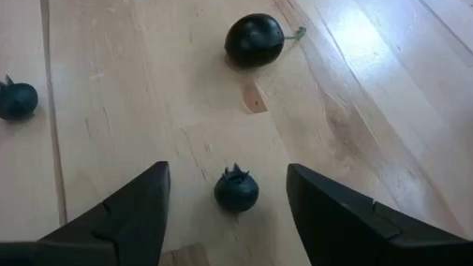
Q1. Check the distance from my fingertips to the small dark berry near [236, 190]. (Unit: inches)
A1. ~0.2 inches

